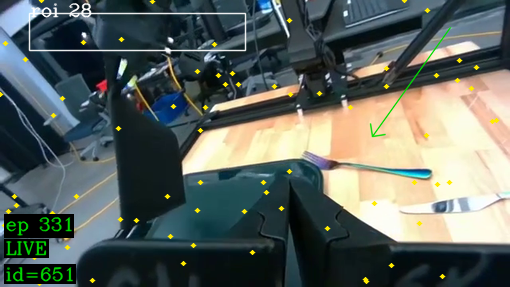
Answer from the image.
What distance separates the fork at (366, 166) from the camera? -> 429 mm.
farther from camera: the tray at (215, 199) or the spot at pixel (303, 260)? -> The tray at (215, 199).
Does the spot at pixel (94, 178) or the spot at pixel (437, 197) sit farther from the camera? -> The spot at pixel (94, 178).
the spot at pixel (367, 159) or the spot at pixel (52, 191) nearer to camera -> The spot at pixel (367, 159).
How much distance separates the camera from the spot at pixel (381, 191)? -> 379 mm.
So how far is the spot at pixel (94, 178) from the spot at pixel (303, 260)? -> 4220 mm.
